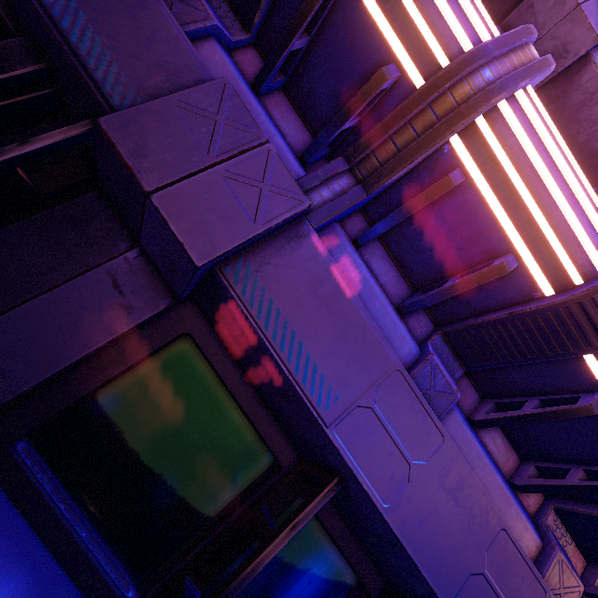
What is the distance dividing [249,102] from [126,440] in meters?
2.52

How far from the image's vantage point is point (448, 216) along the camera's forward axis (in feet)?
7.03

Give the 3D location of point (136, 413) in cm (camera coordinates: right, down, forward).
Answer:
(-110, 78, 204)

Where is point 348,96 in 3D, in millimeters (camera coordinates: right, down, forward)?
(367, -1484, 2193)

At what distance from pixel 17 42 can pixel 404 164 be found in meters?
2.39

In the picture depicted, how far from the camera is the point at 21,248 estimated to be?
1730 mm

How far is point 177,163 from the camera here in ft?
5.03

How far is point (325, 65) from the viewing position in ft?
7.21

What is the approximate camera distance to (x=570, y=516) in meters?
2.54

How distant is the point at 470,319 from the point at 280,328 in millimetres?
1611

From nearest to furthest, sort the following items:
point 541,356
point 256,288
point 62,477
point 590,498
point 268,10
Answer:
point 256,288, point 62,477, point 541,356, point 268,10, point 590,498

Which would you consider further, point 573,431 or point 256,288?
point 573,431

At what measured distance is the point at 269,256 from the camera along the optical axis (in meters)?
1.76

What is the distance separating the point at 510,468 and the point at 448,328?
4.62ft

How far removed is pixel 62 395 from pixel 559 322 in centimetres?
312

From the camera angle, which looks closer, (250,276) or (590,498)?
(250,276)

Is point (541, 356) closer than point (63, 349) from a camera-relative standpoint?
No

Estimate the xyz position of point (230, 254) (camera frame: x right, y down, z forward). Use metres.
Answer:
(-0.37, -0.24, 1.62)

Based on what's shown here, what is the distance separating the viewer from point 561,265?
1888mm

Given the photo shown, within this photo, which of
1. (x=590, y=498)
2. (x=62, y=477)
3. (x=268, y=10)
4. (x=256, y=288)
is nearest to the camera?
(x=256, y=288)

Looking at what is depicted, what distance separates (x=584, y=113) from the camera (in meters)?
3.49

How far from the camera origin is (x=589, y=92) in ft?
11.1

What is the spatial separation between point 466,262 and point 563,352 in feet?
2.78
